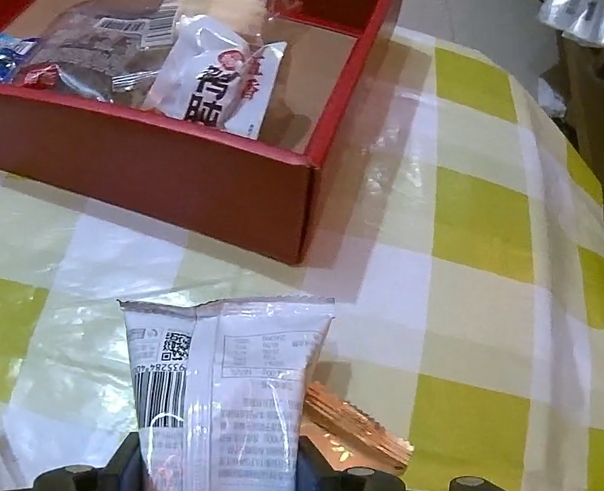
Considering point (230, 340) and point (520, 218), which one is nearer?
point (230, 340)

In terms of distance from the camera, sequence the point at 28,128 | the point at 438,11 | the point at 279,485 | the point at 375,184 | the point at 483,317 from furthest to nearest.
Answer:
the point at 438,11
the point at 375,184
the point at 483,317
the point at 28,128
the point at 279,485

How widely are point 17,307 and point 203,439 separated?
0.14 m

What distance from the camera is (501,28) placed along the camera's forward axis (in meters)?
0.79

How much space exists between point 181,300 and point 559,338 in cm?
18.2

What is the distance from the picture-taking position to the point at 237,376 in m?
0.13

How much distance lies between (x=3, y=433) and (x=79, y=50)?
0.694 ft

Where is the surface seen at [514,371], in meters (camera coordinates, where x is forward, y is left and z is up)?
(0.207, -0.097, -0.052)

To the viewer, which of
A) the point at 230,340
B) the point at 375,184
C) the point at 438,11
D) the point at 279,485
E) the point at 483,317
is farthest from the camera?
the point at 438,11

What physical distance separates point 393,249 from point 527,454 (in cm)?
10.9

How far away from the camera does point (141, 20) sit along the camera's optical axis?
29.5 centimetres

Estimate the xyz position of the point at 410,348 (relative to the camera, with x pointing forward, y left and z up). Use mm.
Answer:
(208, -47, -42)

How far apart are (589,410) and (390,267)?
12.9 centimetres

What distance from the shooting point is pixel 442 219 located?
0.24 metres

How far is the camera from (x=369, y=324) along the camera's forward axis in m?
0.21

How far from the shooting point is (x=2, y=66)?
0.26 meters

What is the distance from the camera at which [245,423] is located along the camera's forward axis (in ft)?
0.41

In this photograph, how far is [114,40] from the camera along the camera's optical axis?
0.896ft

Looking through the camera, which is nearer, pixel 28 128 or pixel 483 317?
pixel 28 128

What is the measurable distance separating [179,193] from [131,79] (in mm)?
82

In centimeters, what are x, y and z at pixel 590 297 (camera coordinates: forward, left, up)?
(25.6, -16.7, -2.2)

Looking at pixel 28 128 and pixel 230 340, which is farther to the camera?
pixel 28 128

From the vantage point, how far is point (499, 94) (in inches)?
11.86
